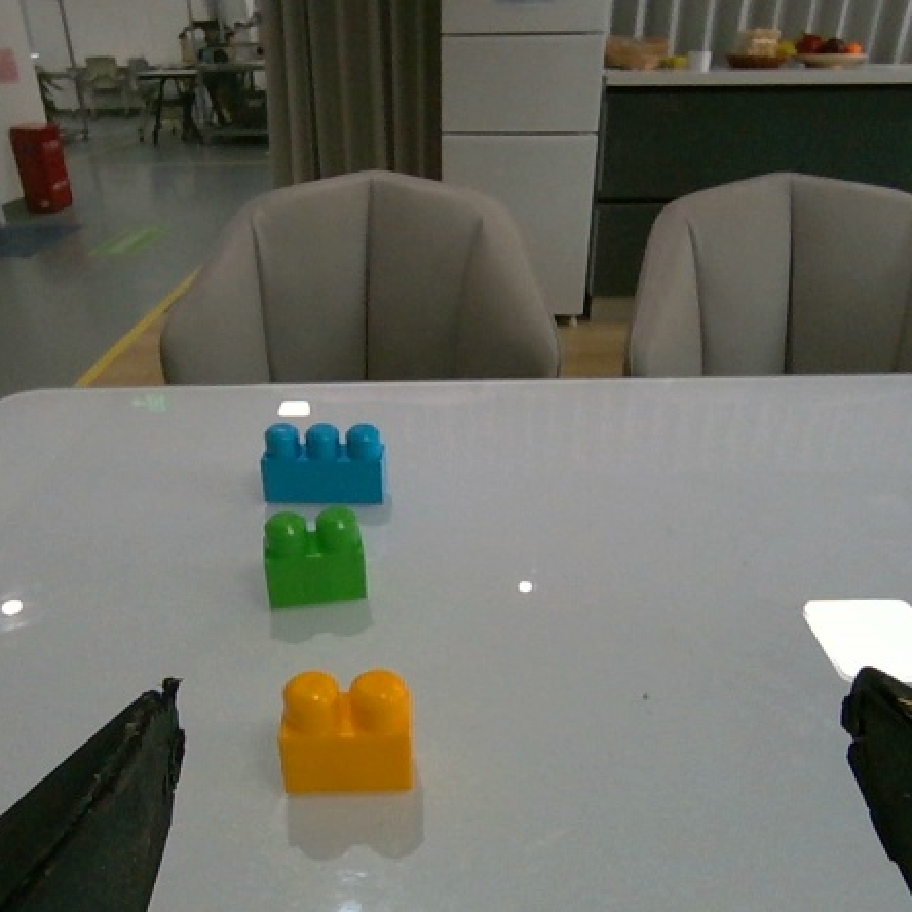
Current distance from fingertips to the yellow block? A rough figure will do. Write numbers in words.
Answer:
twelve inches
